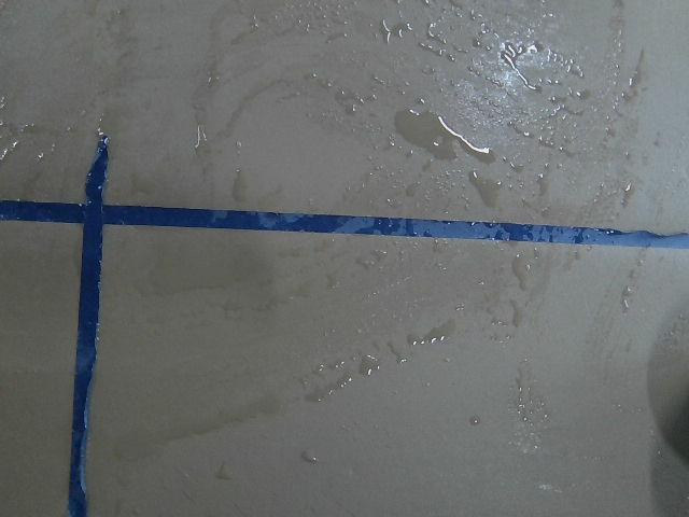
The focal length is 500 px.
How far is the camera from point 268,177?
0.27 meters

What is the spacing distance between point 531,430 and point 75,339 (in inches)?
9.94

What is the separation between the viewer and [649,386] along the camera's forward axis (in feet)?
0.98

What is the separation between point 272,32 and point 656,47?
237mm

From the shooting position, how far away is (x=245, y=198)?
270 mm

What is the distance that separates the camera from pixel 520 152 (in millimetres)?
295

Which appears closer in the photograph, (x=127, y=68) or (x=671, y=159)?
(x=127, y=68)

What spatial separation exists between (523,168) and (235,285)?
0.18 m

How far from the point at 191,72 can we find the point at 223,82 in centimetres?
1.7

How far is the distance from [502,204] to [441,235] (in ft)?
0.14

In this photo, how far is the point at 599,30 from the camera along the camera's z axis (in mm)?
306

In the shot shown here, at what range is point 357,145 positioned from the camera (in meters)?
0.28

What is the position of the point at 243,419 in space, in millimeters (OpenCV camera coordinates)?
(-53, 83, 264)

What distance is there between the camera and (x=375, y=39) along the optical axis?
0.28m

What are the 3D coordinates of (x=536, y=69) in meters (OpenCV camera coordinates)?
(0.114, -0.115, 0.299)

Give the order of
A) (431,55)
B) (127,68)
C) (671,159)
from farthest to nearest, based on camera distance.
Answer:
(671,159)
(431,55)
(127,68)

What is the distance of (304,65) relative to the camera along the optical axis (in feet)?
0.91

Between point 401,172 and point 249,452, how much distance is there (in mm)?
173

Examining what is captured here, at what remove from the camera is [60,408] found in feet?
0.82

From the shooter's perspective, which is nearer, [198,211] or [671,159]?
[198,211]

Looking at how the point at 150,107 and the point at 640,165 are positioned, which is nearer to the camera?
the point at 150,107

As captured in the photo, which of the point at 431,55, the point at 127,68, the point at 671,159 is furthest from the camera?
the point at 671,159

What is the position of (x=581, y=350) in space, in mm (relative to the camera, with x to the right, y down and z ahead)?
(139, 52, 294)
